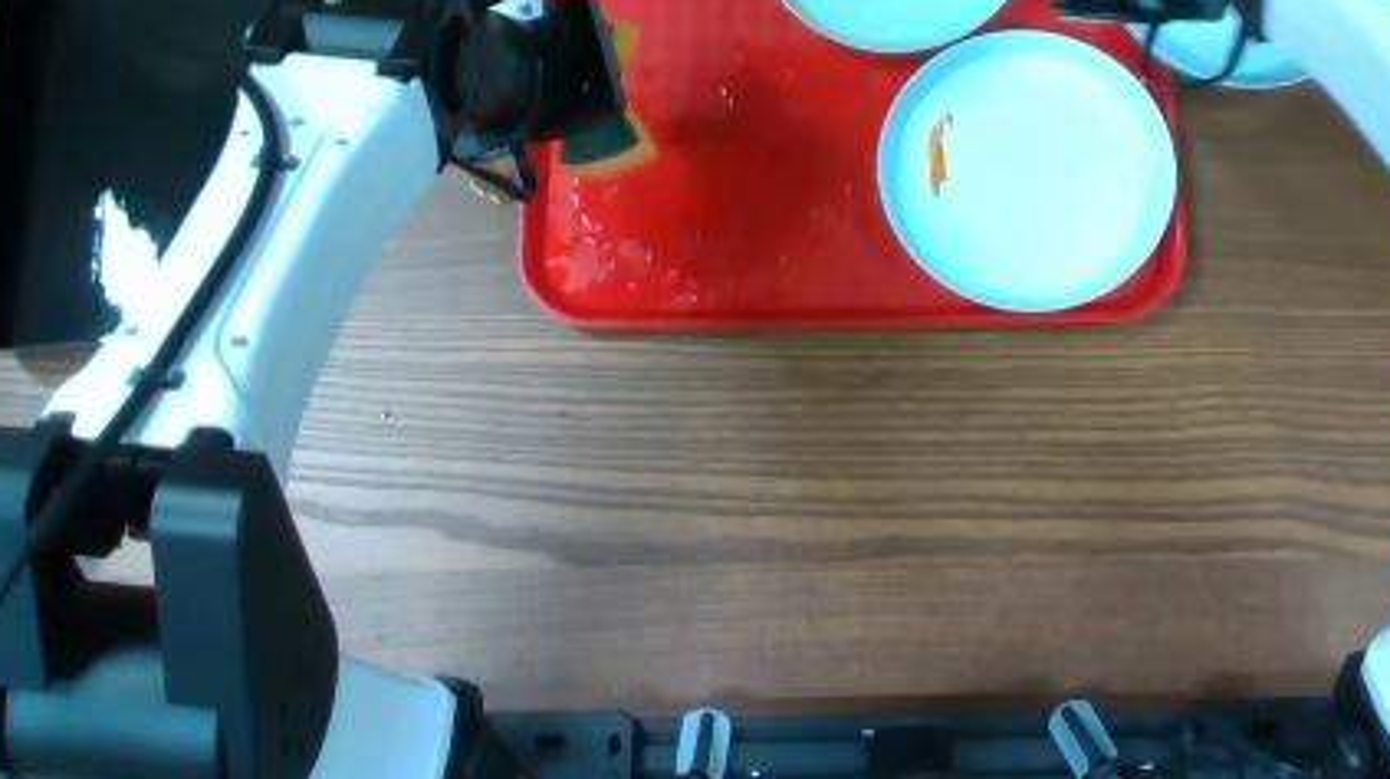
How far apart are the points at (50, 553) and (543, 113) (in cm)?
33.4
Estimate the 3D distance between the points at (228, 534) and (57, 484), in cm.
7.6
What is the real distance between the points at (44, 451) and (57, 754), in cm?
9.3
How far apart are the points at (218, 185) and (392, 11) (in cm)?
10.4
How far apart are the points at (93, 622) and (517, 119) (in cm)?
32.7
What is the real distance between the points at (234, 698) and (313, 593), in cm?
4.4
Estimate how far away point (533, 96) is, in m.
0.719
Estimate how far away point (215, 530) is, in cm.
41.2
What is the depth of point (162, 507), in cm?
41.3
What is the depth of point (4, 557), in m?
0.419
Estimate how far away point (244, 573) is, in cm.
41.5
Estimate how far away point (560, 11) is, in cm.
74.8
